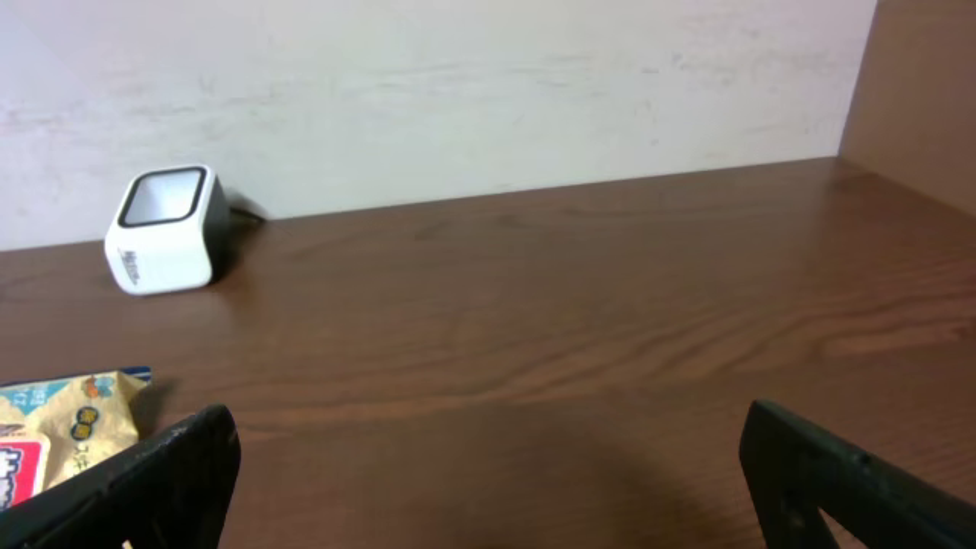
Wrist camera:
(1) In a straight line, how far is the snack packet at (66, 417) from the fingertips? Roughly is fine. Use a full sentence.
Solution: From the end effector fingertips to the snack packet at (66, 417) it is 30 cm.
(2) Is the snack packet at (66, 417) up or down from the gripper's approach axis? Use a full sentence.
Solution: To aim directly at the snack packet at (66, 417), the end effector must shift, in its own frame, down.
